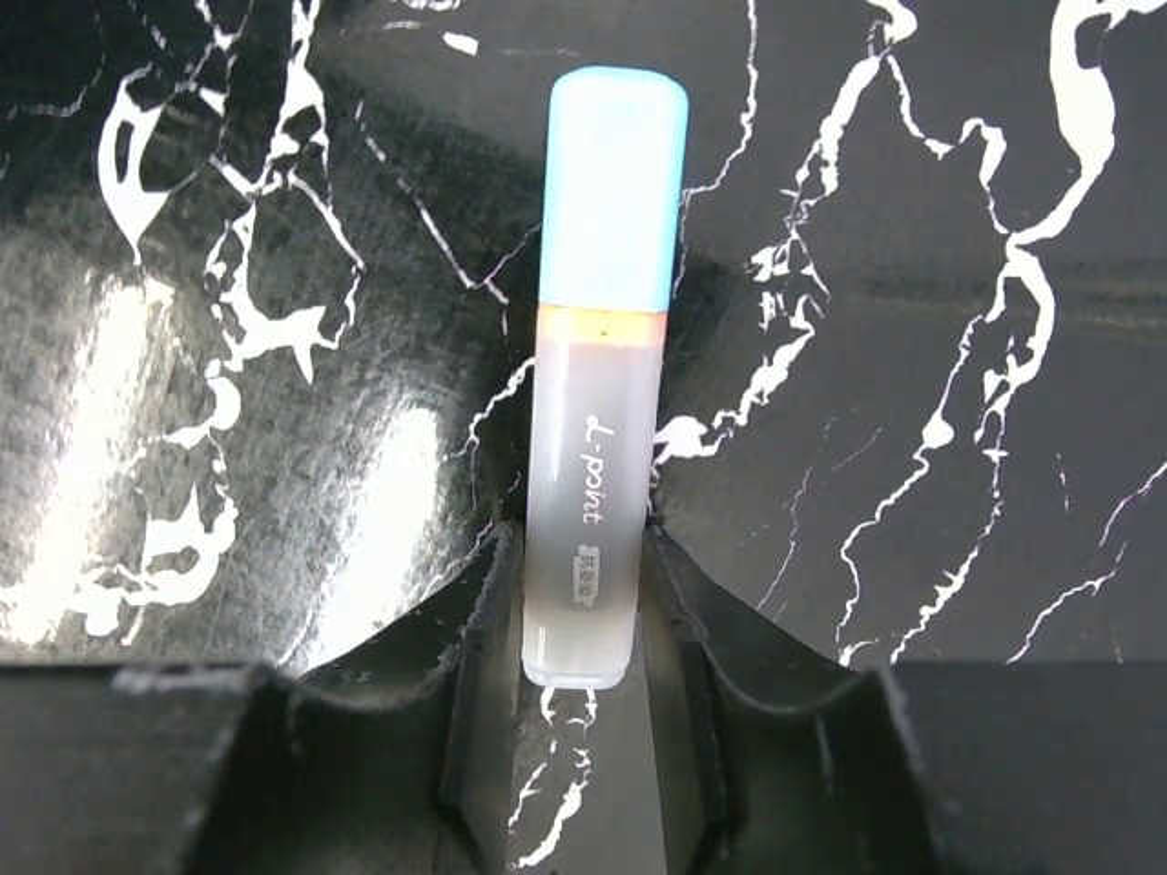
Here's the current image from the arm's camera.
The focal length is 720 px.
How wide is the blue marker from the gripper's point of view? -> 21 mm or so.
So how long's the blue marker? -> around 109 mm
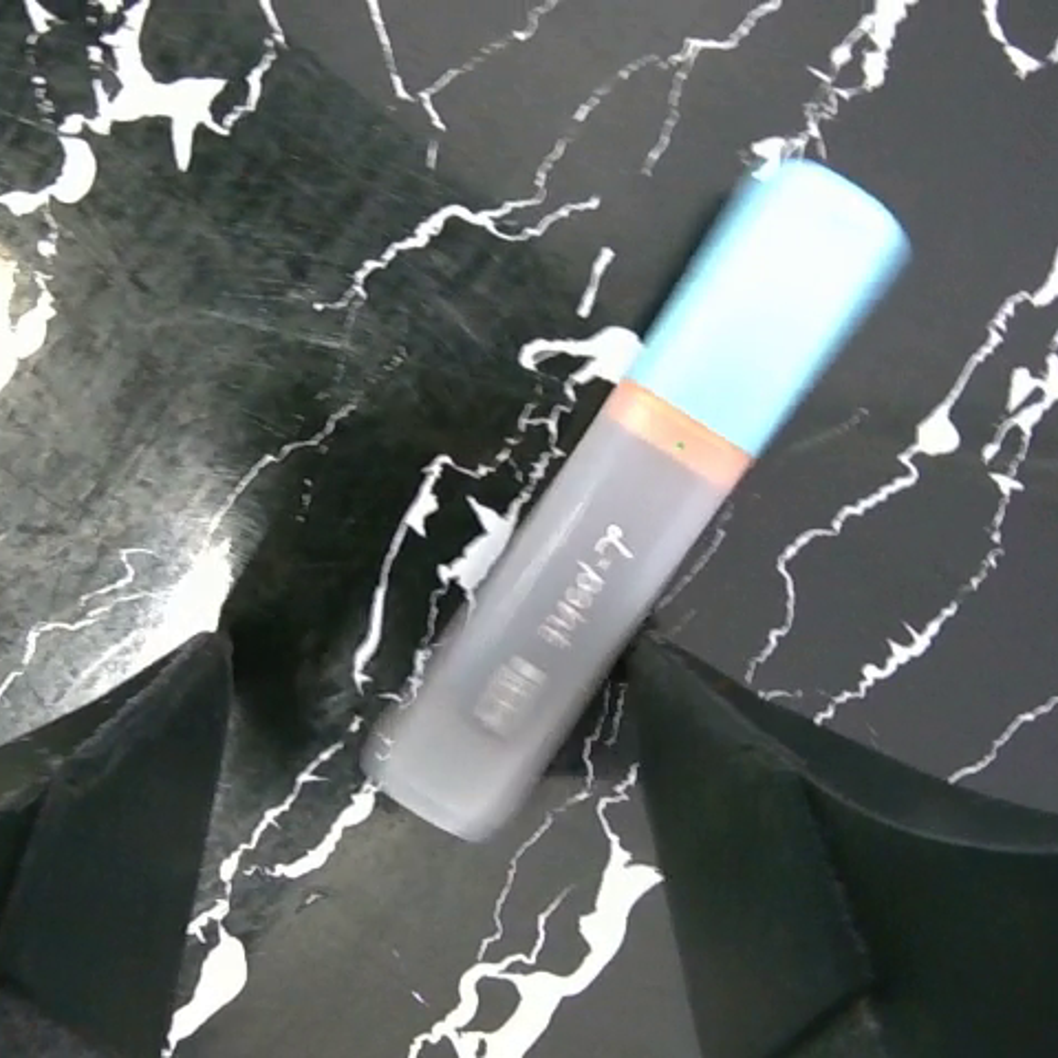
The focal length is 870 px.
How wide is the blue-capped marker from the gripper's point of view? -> 23 mm or so.
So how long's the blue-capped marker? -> around 121 mm
